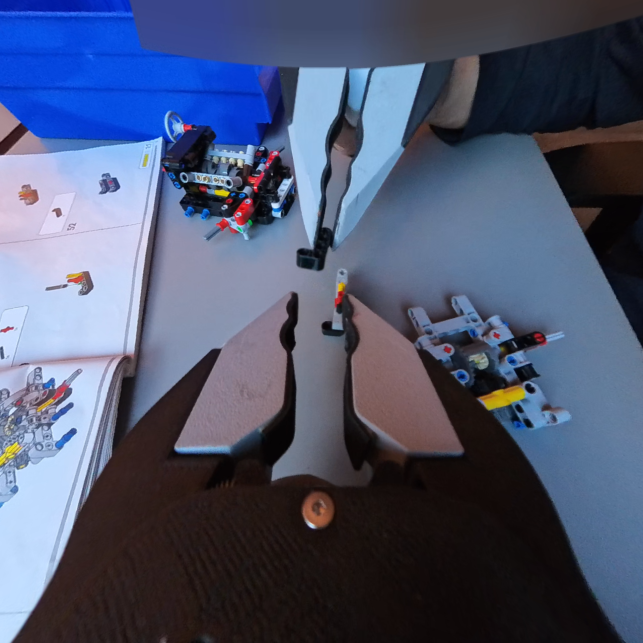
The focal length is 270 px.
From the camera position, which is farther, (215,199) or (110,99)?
(110,99)

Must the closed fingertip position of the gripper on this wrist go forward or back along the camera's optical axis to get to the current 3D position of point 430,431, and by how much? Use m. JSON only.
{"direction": "back", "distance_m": 0.085}

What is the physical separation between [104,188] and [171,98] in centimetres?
10.8

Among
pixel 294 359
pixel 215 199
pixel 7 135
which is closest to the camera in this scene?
pixel 294 359

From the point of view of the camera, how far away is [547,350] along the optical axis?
17.9 centimetres

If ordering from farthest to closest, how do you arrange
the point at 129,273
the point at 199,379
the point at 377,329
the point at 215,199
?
the point at 215,199
the point at 129,273
the point at 377,329
the point at 199,379

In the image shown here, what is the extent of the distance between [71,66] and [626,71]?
476 millimetres

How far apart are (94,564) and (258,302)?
16.5cm

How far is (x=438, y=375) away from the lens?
0.084 meters

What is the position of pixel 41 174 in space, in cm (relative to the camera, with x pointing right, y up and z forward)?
(-28.3, 14.9, 27.3)

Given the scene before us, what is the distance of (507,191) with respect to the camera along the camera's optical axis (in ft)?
0.824

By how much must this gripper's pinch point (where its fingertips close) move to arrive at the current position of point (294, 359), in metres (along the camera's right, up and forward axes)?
(-0.018, -0.041, 0.028)

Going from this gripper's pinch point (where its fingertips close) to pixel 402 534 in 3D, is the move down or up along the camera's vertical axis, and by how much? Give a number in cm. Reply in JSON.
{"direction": "down", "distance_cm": 5.2}

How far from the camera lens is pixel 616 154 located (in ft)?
0.990

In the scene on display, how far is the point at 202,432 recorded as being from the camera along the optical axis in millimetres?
67

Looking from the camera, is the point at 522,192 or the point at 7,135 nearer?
the point at 522,192

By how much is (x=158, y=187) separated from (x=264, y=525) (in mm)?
310

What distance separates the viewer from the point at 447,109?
24.8cm

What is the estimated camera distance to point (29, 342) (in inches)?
7.28

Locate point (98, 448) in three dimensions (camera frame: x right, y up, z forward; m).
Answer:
(-0.120, -0.069, 0.145)

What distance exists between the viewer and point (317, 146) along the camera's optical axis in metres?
0.144

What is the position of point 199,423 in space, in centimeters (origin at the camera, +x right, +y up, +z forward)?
(-3.1, -2.6, 7.0)

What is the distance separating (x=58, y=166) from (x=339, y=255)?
30.9 cm

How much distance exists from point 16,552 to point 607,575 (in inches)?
10.97

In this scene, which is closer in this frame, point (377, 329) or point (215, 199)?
point (377, 329)

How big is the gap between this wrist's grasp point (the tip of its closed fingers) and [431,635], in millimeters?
130

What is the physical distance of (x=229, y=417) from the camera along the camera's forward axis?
71mm
